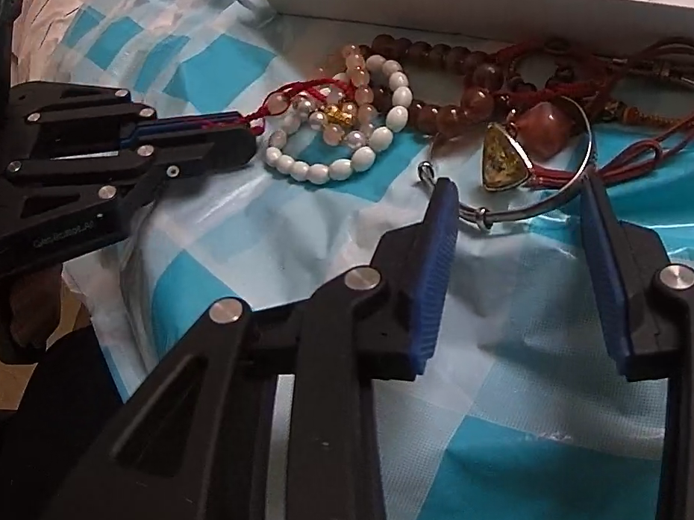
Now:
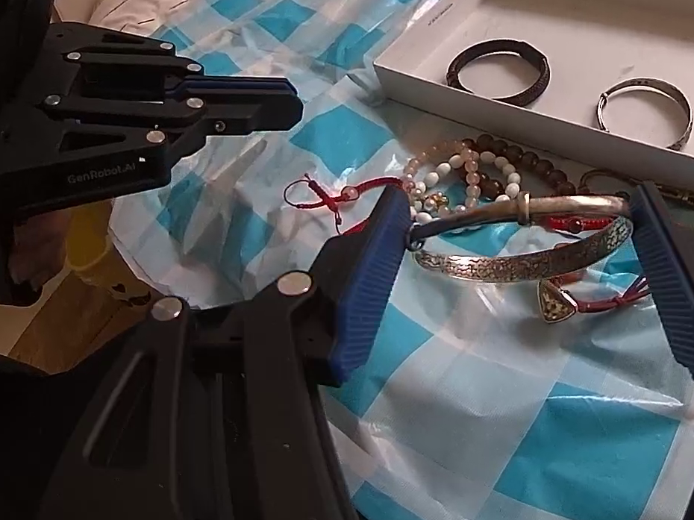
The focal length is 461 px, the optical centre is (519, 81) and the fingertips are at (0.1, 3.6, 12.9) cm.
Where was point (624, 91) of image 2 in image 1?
out of view
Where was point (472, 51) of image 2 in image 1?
out of view
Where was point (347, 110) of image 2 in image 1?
[227, 39]
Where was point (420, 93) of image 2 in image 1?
out of view
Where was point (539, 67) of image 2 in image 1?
out of view
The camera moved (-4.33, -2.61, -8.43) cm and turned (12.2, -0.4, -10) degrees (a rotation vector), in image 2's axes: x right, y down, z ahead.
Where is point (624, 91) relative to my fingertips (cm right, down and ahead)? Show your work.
Match in image 1: out of view, so can't triangulate
Depth ≈ 32.0 cm
Right of the camera = (x - centre x) * depth / focal length = (624 - 519) * 32.0 / 461 = 7.3 cm
Down from the camera = (y - centre y) * depth / focal length = (91 - 81) * 32.0 / 461 = 0.7 cm
From the fingertips = (right, down, depth) - fingertips = (7.3, 0.7, 32.0) - (0.1, 3.6, 12.9) = (7.2, -2.9, 19.1) cm
Between the fingers? no
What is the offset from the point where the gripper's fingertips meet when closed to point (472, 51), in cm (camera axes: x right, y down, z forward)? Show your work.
Match in image 1: out of view, so can't triangulate
Depth ≈ 37.0 cm
Right of the camera = (x - centre x) * depth / focal length = (472 - 519) * 37.0 / 461 = -3.8 cm
Down from the camera = (y - centre y) * depth / focal length = (51 - 81) * 37.0 / 461 = -2.4 cm
From the fingertips = (right, down, depth) - fingertips = (-3.8, -2.4, 37.0) - (0.1, 3.6, 12.9) = (-3.9, -6.0, 24.1) cm
Between the fingers? no
